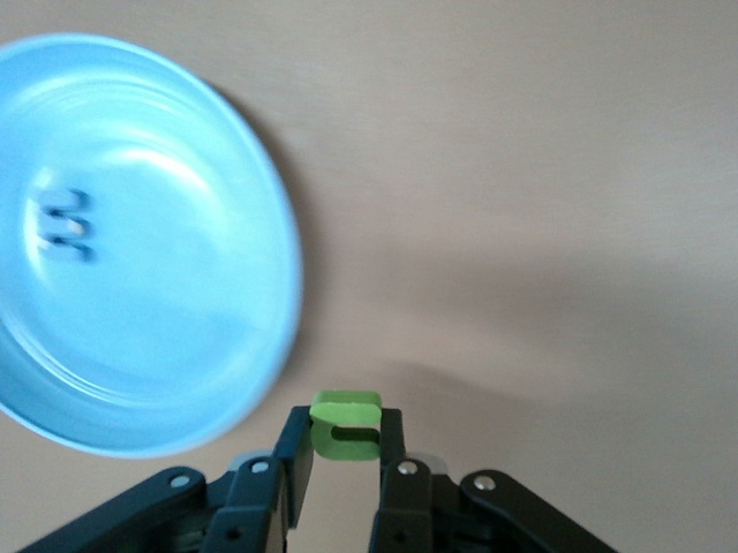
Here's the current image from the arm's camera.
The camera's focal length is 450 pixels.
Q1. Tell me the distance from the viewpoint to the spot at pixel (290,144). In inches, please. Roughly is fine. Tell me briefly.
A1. The spot at pixel (290,144) sits 8 in from the camera.

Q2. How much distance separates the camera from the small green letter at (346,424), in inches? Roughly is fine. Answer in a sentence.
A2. Measured from the camera, the small green letter at (346,424) is 6 in away.

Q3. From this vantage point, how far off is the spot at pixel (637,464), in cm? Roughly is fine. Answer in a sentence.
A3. Looking through the camera, the spot at pixel (637,464) is about 22 cm away.

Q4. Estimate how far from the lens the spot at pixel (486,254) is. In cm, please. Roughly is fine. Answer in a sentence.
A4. The camera is separated from the spot at pixel (486,254) by 21 cm.

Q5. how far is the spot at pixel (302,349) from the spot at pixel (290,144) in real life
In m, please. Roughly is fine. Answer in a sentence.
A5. The direct distance between the spot at pixel (290,144) and the spot at pixel (302,349) works out to 0.10 m.

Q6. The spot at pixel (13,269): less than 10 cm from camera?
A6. no

